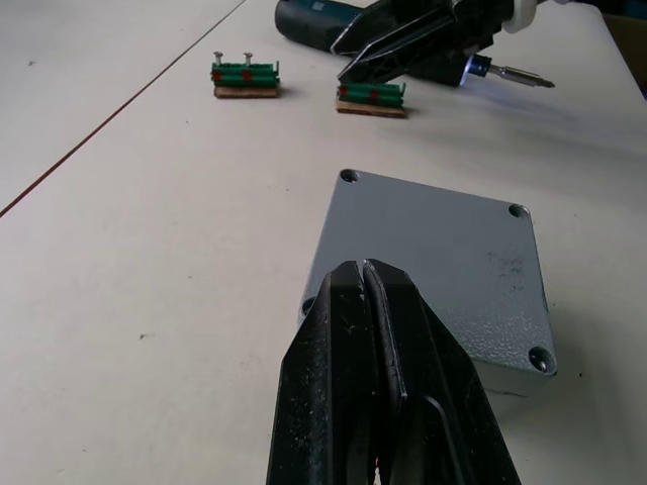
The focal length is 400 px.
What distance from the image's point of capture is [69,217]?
0.670 ft

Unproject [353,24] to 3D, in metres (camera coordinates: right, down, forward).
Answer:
(0.021, -0.156, 0.285)

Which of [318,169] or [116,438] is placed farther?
[318,169]

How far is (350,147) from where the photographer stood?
0.261 m

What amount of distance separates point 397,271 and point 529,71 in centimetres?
34.8

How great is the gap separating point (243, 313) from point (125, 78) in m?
0.219

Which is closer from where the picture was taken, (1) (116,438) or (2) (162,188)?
(1) (116,438)

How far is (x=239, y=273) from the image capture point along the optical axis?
191mm

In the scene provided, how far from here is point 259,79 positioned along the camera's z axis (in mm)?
284

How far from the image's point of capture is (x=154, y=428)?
5.69 inches

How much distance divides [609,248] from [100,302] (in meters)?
0.266

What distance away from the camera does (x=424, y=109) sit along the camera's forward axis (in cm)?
29.7

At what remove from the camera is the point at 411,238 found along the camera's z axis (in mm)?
136

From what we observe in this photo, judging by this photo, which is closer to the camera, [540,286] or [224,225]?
[540,286]

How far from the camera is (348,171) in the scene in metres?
0.158

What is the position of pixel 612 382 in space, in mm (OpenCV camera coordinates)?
(125, 62, 171)

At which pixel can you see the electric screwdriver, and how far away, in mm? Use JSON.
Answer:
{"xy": [321, 21], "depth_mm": 327}

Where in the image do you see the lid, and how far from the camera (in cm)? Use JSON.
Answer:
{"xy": [445, 264], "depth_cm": 13.0}

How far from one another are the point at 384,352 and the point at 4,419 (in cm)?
15.5
